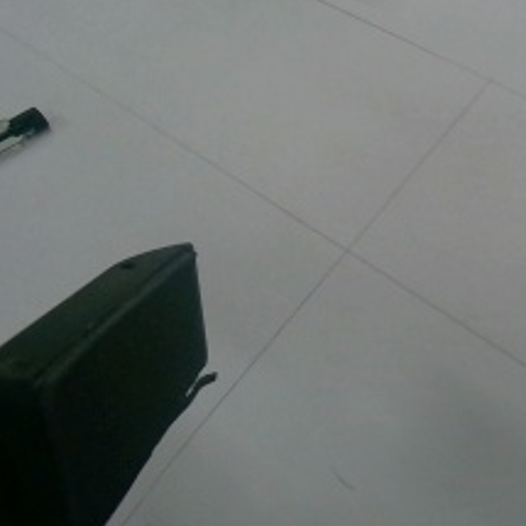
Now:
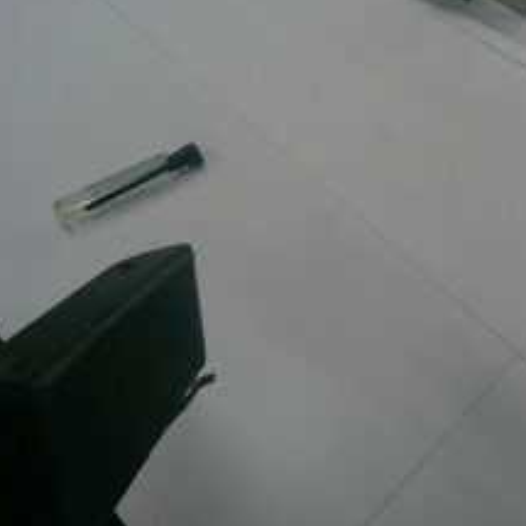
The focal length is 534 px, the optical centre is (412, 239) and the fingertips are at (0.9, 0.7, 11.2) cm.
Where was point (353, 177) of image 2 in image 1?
[195, 123]
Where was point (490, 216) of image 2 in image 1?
[320, 141]
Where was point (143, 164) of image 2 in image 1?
out of view
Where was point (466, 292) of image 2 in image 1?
[299, 206]
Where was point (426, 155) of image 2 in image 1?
[262, 97]
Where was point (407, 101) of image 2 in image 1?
[243, 53]
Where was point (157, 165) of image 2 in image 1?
[0, 130]
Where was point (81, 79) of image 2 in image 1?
out of view
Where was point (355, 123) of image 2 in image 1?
[196, 77]
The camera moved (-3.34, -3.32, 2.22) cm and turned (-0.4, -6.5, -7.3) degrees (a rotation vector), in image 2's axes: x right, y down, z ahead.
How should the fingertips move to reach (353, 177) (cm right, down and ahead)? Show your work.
In image 1: (195, 123)
Lens distortion: small
With the camera's turn undone = (195, 123) rotated by (0.4, 6.5, 7.3) degrees = (278, 101)
Shift in y = 101 − 177 = -76 px
Pixels from centre = 101 − 239 = -138 px
Depth = (focal length × move down − pixels from centre × move ahead) ÷ shift = (534 × (-3.32) − (-138) × 2.22) ÷ (-76) = (-1772.88 − (-306.36)) ÷ (-76) = -1466.52 ÷ (-76) = 19.3 cm
Right of the camera = (x − centre x) × depth ÷ focal length = (353 − 412) × 19.3 ÷ 534 = -2.1 cm
Down from the camera = (y − centre y) × depth ÷ focal length = (177 − 239) × 19.3 ÷ 534 = -2.2 cm
Offset = (right, down, depth) − fingertips = (-2.1, -2.2, 19.3) − (0.9, 0.7, 11.2) = (-3.0, -2.9, 8.1) cm
Would the fingertips close on that exact spot? no
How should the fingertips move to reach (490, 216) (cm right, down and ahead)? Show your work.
In image 1: (320, 141)
Lens distortion: small
With the camera's turn undone = (320, 141) rotated by (0.4, 6.5, 7.3) degrees = (394, 131)
Shift in x = 394 − 490 = -96 px
Pixels from centre = 394 − 412 = -18 px
Depth = (focal length × move right − pixels from centre × move ahead) ÷ shift = (534 × (-3.34) − (-18) × 2.22) ÷ (-96) = (-1783.56 − (-39.96)) ÷ (-96) = -1743.6 ÷ (-96) = 18.2 cm
Right of the camera = (x − centre x) × depth ÷ focal length = (490 − 412) × 18.2 ÷ 534 = 2.7 cm
Down from the camera = (y − centre y) × depth ÷ focal length = (216 − 239) × 18.2 ÷ 534 = -0.8 cm
Offset = (right, down, depth) − fingertips = (2.7, -0.8, 18.2) − (0.9, 0.7, 11.2) = (1.8, -1.5, 7.0) cm
Would the fingertips close on that exact spot? no
